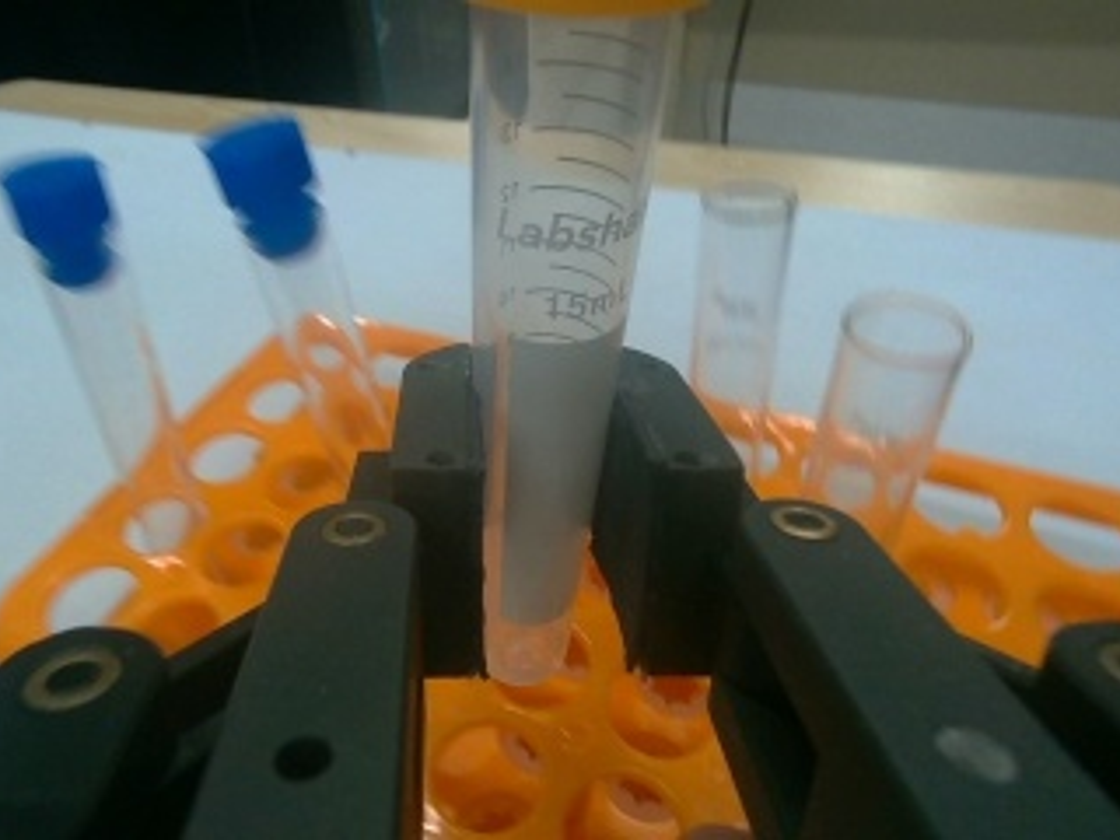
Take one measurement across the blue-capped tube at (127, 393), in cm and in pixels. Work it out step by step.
Physical span ≈ 8.1 cm
Edge pixels: (43, 160), (182, 545)
Apparent span = √((182 − 43)² + (545 − 160)²) = 409 px
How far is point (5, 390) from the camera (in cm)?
29.1
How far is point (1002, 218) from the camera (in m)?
0.364
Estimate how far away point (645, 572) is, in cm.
8.1
